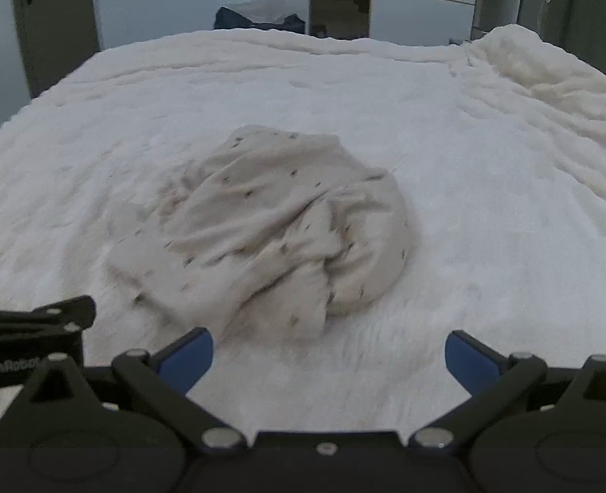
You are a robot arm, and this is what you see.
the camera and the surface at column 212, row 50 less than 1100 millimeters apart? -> yes
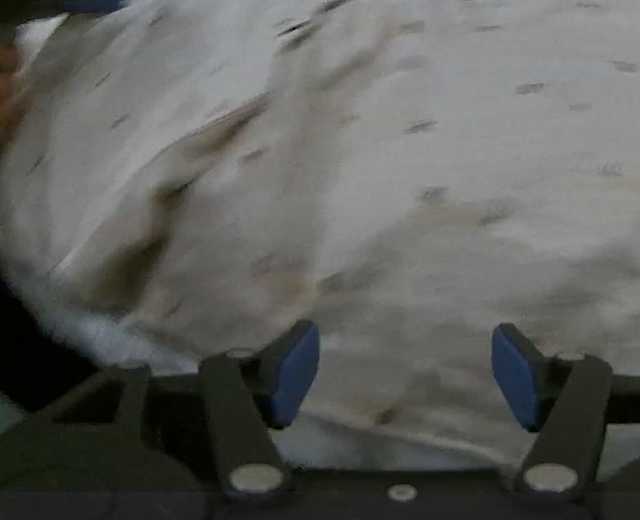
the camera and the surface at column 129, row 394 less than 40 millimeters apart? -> no
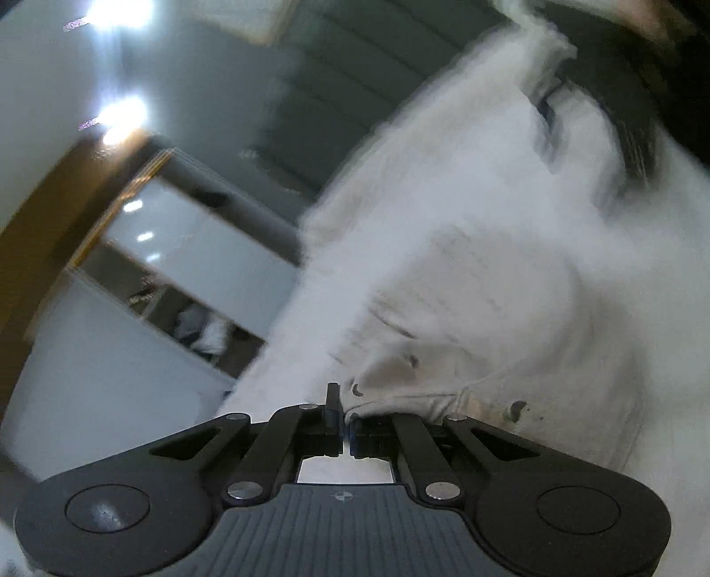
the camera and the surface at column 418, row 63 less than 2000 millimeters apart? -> yes
